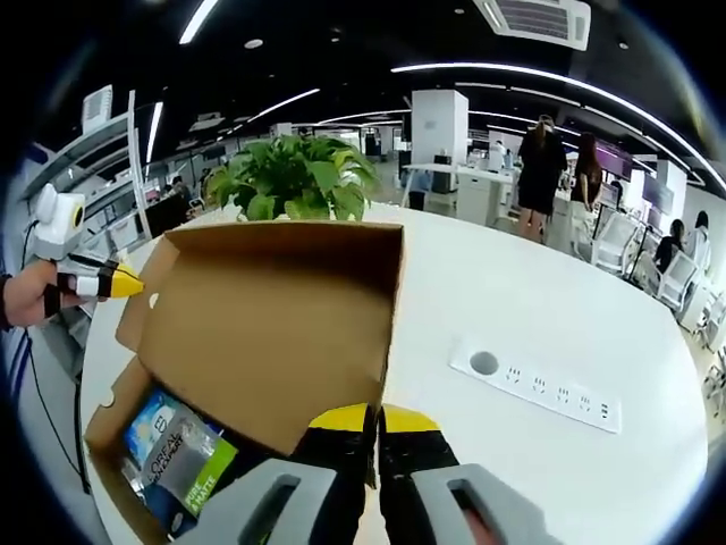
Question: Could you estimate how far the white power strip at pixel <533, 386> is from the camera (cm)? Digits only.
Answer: 24.4

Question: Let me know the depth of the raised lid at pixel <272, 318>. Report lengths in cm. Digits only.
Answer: 17.2

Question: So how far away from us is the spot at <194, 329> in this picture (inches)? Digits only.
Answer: 7.1

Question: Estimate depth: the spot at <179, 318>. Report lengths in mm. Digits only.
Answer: 190

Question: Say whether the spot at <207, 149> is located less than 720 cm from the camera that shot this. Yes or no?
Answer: Yes

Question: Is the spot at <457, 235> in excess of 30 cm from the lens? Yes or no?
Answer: Yes

